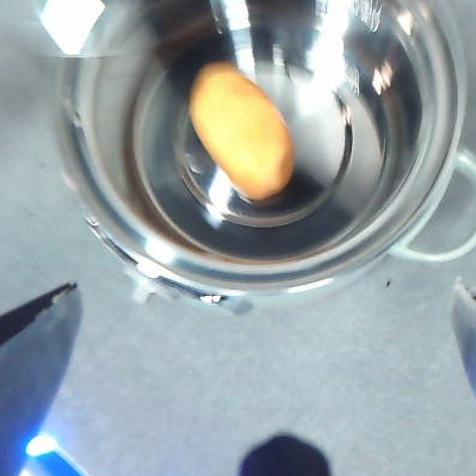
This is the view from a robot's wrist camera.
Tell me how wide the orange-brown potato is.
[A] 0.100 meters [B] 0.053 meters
[B] 0.053 meters
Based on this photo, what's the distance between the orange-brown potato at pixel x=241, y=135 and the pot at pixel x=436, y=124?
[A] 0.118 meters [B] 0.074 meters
[A] 0.118 meters
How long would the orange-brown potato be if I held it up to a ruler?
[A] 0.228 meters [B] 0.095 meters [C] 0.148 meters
[B] 0.095 meters
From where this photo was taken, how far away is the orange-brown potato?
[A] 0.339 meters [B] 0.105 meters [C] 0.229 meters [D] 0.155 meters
[A] 0.339 meters
